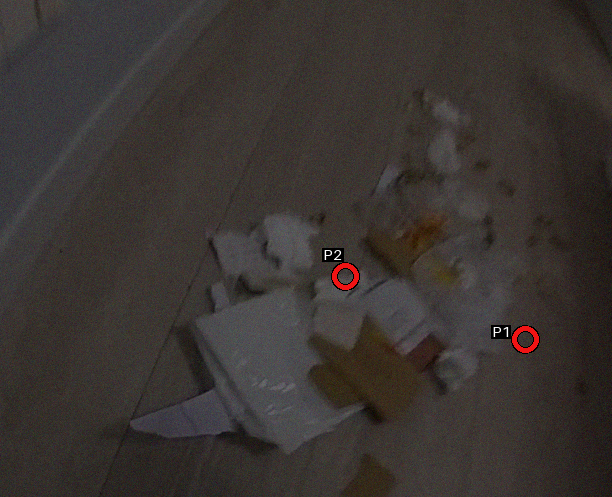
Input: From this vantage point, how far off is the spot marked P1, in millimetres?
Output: 615
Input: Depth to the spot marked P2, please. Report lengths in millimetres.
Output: 581
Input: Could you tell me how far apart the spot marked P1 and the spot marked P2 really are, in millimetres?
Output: 241
